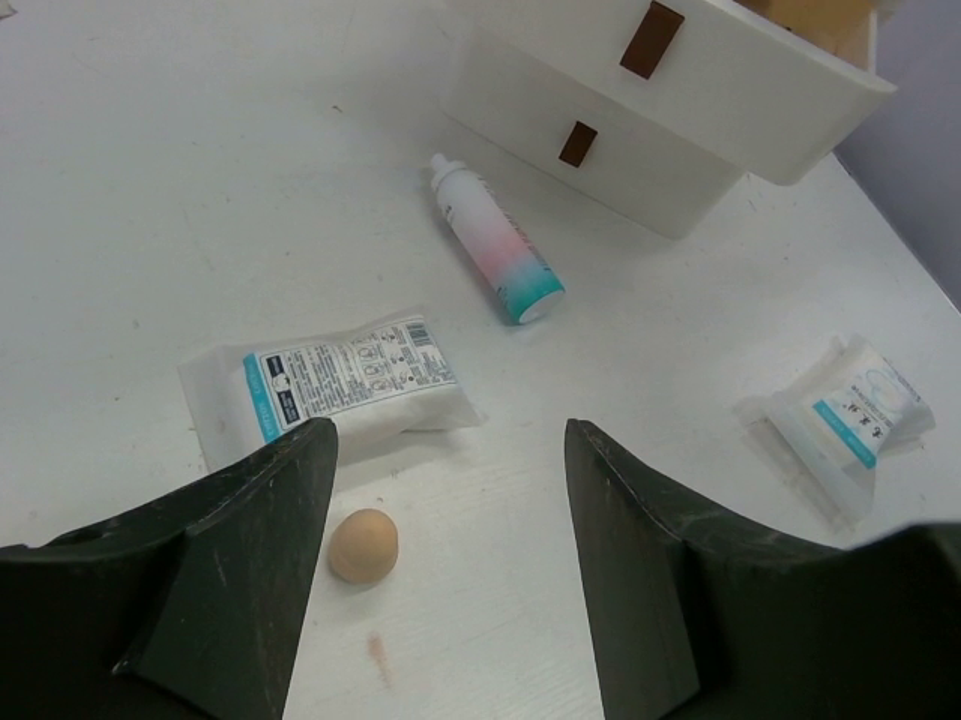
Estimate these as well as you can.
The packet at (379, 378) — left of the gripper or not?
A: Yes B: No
A: Yes
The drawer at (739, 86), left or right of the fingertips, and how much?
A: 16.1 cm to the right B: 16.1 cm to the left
A: 16.1 cm to the right
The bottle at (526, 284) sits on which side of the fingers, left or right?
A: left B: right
B: right
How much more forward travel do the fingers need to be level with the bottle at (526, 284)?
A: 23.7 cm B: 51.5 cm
A: 23.7 cm
